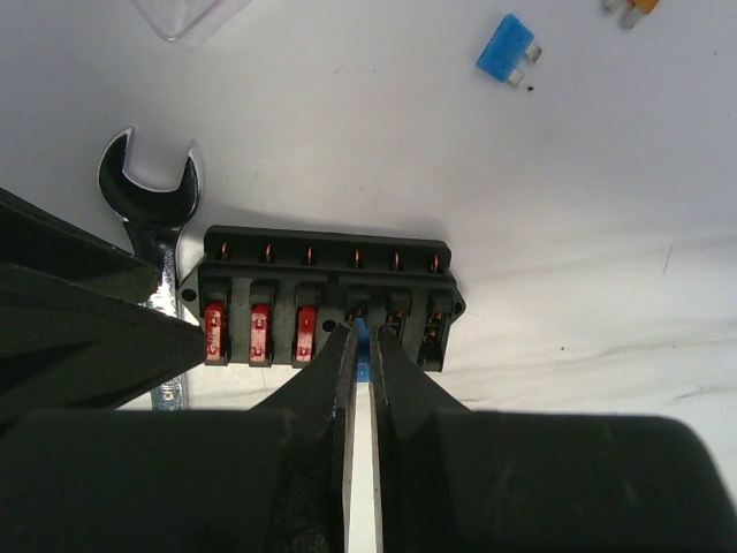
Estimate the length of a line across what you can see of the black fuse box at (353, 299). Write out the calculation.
Real size ≈ 11.0 cm
Edges: (178, 294), (464, 303)
Size in pixels = sqrt((464 - 178)^2 + (303 - 294)^2) = 286 px
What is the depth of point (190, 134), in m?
0.159
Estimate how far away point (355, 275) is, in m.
0.161
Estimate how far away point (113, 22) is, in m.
0.143
